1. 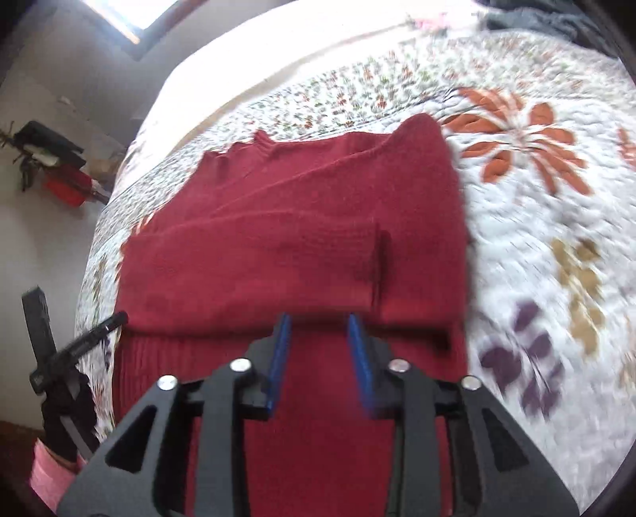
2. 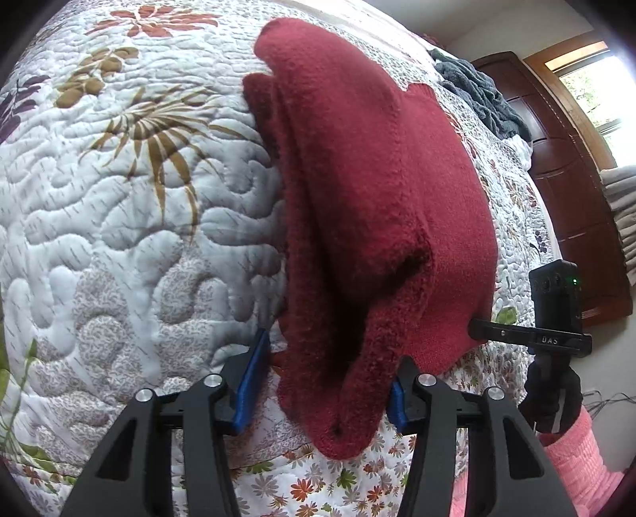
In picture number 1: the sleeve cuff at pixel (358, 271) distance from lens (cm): 17.4
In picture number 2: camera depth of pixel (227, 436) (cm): 8.4
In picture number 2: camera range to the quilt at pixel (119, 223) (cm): 8.0
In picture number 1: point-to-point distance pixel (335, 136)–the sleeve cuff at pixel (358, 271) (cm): 17.7
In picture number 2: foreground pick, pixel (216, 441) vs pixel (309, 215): pixel (216, 441)
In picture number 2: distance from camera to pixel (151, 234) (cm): 8.8
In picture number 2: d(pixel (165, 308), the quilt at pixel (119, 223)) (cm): 4.4
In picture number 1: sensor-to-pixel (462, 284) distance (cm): 13.5
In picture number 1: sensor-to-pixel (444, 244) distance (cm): 14.7
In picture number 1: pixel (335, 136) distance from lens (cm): 26.1
